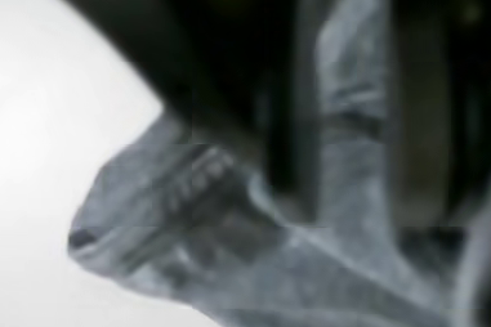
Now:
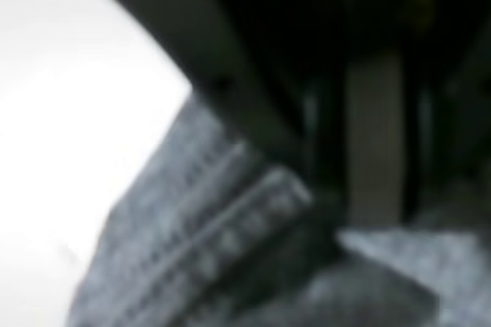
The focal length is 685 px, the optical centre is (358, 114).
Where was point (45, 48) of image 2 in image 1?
out of view
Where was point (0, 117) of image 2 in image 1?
out of view
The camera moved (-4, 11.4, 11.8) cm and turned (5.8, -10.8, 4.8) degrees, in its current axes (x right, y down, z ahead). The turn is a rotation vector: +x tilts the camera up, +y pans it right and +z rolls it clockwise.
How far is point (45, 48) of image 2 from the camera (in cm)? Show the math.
Same point in image 1: out of view, so can't triangulate
Depth ≈ 18.2 cm
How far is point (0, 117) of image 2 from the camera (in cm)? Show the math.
Same point in image 1: out of view, so can't triangulate
Depth ≈ 18.6 cm
